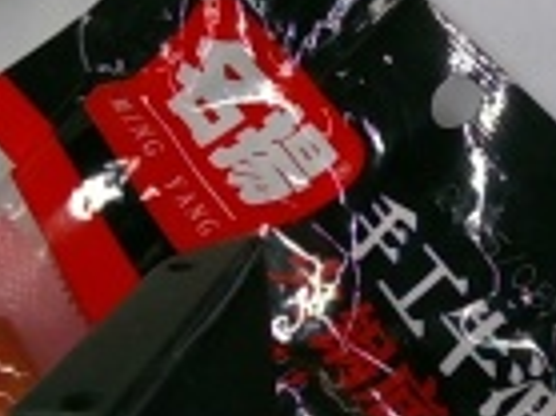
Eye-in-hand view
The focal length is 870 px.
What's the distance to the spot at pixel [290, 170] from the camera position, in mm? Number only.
132
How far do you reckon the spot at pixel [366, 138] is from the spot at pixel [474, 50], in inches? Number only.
0.8
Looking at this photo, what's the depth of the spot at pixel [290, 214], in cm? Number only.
12.9
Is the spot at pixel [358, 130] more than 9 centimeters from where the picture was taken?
Yes.
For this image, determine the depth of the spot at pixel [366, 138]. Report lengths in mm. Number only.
129
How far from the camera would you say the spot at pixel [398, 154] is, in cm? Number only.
12.5
